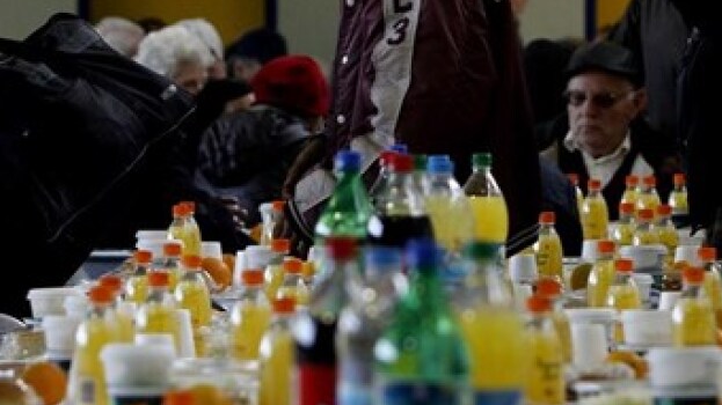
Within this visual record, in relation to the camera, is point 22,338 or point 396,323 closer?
point 396,323

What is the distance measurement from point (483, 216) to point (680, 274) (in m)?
1.14

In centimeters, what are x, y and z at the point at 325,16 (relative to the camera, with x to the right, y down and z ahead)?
(-22, -115, 3102)

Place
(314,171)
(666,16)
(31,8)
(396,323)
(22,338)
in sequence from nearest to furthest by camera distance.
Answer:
(396,323) < (22,338) < (314,171) < (666,16) < (31,8)

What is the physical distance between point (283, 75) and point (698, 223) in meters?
7.36

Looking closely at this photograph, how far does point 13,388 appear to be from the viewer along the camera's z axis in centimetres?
968

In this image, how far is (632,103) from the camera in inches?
771

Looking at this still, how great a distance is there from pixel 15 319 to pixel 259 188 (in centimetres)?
770

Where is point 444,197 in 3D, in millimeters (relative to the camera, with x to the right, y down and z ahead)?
(187, -12, 11312)

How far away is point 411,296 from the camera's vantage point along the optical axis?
745 centimetres

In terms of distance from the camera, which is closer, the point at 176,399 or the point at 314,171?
the point at 176,399

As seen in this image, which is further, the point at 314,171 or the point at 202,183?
the point at 202,183

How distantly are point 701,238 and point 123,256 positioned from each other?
313cm

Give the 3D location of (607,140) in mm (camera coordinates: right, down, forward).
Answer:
(961, -241, 19620)

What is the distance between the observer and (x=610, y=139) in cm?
1963

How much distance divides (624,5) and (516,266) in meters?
18.0

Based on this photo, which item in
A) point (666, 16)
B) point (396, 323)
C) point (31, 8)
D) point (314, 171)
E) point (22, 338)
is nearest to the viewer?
point (396, 323)

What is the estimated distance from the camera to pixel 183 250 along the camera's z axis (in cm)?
1400

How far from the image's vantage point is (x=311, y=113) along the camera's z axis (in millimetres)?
21591

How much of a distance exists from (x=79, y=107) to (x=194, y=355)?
390 cm

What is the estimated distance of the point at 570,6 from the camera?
3045 cm

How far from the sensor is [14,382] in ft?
31.9

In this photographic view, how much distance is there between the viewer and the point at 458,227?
36.9ft
